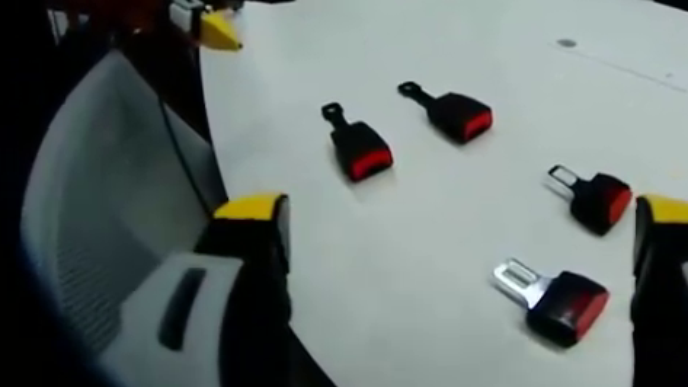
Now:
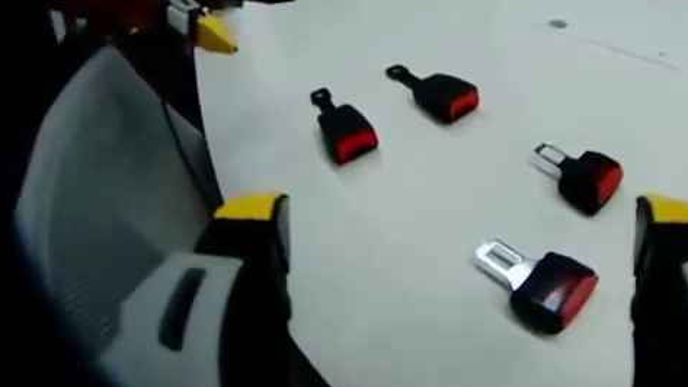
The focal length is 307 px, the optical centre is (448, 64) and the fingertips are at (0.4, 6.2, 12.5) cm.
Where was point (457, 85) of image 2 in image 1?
[471, 105]
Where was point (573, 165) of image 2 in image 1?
[585, 187]
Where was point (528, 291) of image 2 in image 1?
[544, 309]
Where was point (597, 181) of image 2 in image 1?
[608, 202]
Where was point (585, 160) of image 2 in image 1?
[596, 182]
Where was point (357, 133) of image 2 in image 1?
[372, 151]
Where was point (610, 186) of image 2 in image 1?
[620, 208]
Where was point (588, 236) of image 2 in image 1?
[599, 255]
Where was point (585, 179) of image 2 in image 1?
[596, 201]
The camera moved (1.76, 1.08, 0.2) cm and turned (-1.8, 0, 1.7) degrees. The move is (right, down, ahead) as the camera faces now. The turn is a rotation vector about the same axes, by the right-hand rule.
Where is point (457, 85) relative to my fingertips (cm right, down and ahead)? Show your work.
Same point in image 1: (471, 105)
Lens distortion: small
Without the rotation = (471, 105) rotated by (1.8, 0, -1.7) degrees = (472, 95)
Shift in x = 472 − 457 = 15 px
Pixels from centre = 472 − 448 = 24 px
Depth = (focal length × move right − pixels from centre × move ahead) / shift = (307 × 1.76 − 24 × 0.2) / 15 = (540.32 − 4.8) / 15 = 535.52 / 15 = 35.7 cm
Right of the camera = (x − centre x) × depth / focal length = (457 − 448) × 35.7 / 307 = 1.0 cm
Down from the camera = (y − centre y) × depth / focal length = (85 − 64) × 35.7 / 307 = 2.4 cm
Offset = (right, down, depth) − fingertips = (1.0, 2.4, 35.7) − (0.4, 6.2, 12.5) = (0.6, -3.8, 23.2) cm
Between the fingers? no
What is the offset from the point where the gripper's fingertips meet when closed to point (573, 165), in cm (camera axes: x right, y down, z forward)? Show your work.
Same point in image 1: (585, 187)
Lens distortion: too large to triangulate
Depth by eye ≈ 24.4 cm
Right of the camera ≈ 11.0 cm
Down from the camera ≈ 8.9 cm
Offset = (right, down, depth) − fingertips = (11.0, 8.9, 24.4) − (0.4, 6.2, 12.5) = (10.6, 2.7, 11.9) cm
Between the fingers? no
